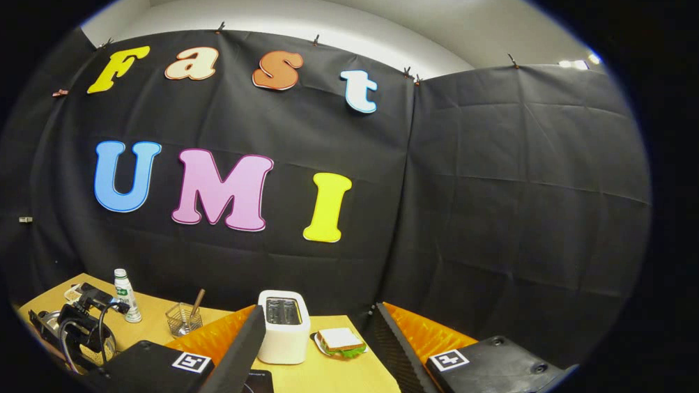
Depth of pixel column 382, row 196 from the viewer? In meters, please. Approximately 1.03 m
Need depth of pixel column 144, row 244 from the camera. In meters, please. Approximately 0.57 m
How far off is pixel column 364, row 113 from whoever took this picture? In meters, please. Approximately 1.02 m
